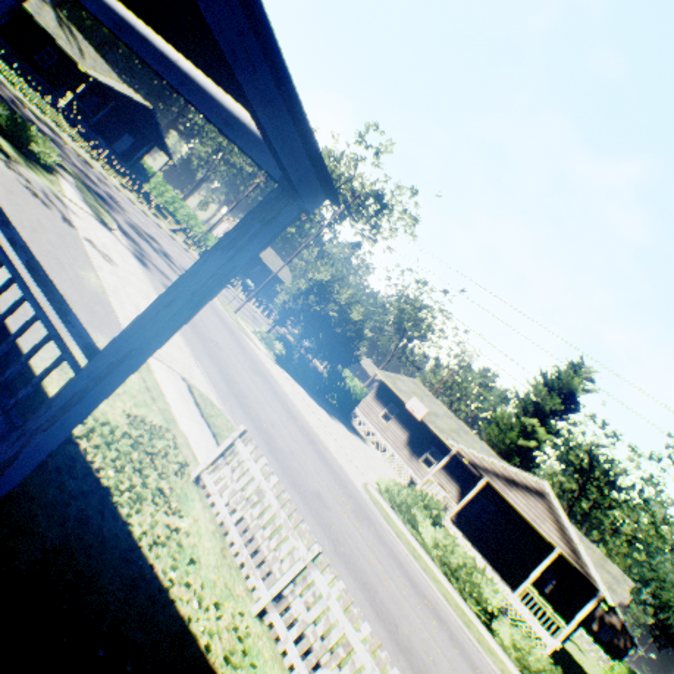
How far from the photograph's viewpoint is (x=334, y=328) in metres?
32.9

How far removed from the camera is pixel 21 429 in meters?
3.84

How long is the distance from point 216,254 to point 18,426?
7.62 ft

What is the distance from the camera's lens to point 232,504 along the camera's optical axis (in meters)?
8.11

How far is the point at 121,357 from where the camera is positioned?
3.81 m

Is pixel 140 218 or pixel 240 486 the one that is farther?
pixel 140 218

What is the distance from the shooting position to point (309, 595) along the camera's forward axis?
22.8 feet

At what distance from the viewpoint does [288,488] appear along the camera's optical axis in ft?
42.1

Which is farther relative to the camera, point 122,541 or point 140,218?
point 140,218

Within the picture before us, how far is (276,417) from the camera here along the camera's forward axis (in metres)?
18.1

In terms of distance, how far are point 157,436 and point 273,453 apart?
5873 millimetres

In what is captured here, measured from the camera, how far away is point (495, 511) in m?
33.3

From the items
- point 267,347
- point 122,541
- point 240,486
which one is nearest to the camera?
point 122,541

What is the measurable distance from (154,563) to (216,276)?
13.8ft

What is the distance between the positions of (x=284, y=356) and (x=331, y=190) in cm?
2709

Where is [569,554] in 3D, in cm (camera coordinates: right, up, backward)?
(1228, -1138, -2635)

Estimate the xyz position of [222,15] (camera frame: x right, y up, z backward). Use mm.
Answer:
(-562, 1581, -2161)

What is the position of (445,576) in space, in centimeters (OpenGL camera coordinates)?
(458, -1003, -2104)

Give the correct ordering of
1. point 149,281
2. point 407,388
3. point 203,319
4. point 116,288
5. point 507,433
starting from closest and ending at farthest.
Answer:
point 116,288 < point 149,281 < point 203,319 < point 407,388 < point 507,433

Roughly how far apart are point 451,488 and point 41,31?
51568 millimetres

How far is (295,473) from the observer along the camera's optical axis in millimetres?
14440

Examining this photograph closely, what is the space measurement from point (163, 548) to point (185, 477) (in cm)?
205

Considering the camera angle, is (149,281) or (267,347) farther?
(267,347)
